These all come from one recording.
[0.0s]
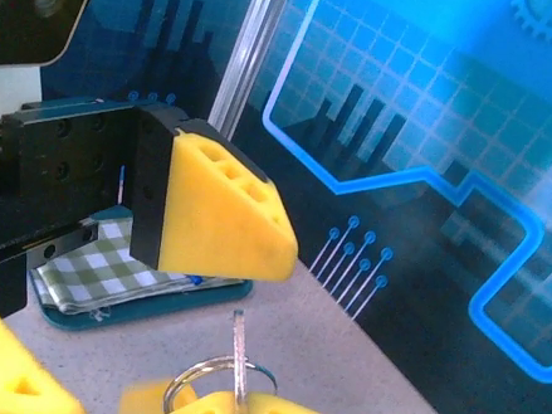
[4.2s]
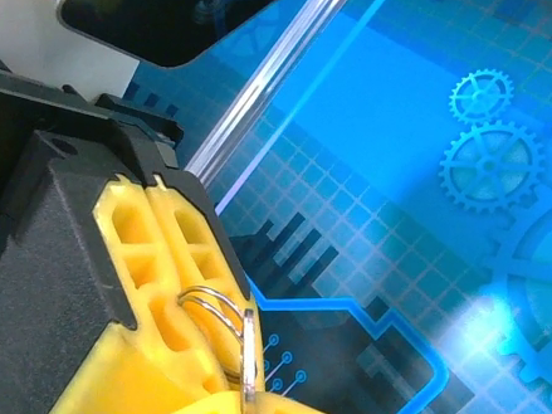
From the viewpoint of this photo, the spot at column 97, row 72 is 14 cm away.
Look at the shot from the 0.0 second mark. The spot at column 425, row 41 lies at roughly 68 cm from the camera.
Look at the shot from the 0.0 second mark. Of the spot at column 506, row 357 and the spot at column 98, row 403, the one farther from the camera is the spot at column 506, row 357.
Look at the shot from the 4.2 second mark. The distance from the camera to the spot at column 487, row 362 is 60 cm.
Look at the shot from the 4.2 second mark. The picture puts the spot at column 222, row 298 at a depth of 11 cm.
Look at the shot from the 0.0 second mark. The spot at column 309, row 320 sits 74 cm from the camera.
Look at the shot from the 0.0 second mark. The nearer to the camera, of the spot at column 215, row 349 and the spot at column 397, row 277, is the spot at column 215, row 349.
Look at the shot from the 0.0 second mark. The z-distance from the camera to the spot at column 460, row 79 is 65 cm.
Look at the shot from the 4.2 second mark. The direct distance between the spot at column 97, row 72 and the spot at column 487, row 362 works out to 60 cm.
